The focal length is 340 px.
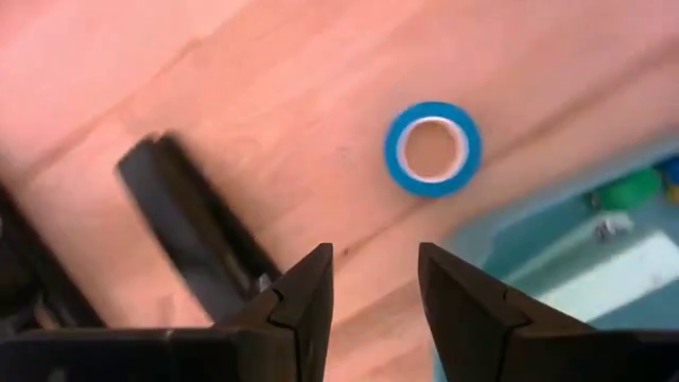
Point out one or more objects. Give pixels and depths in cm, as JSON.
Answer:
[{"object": "black stapler", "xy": [191, 229], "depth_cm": 22.7}, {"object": "blue tape roll", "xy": [432, 149], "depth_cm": 23.3}]

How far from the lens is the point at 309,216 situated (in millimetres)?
264

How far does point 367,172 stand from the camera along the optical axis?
0.25 meters

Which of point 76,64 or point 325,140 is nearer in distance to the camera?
point 325,140

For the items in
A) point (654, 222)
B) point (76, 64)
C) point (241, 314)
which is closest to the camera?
point (241, 314)

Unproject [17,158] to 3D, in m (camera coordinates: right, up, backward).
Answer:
(-0.284, 0.032, -0.298)

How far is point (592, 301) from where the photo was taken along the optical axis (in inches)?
7.82

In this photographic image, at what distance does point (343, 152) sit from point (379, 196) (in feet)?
0.14

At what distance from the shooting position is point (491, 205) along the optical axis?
9.53 inches

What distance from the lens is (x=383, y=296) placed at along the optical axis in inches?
10.42

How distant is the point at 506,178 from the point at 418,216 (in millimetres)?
66

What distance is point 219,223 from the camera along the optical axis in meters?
0.24

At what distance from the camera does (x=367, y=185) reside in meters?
0.25

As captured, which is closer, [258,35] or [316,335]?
[316,335]

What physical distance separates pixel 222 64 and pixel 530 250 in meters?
0.26

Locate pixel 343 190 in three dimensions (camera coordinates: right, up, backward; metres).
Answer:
(0.001, 0.003, -0.257)

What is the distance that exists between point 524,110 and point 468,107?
37 mm

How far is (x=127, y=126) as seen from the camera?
0.908ft
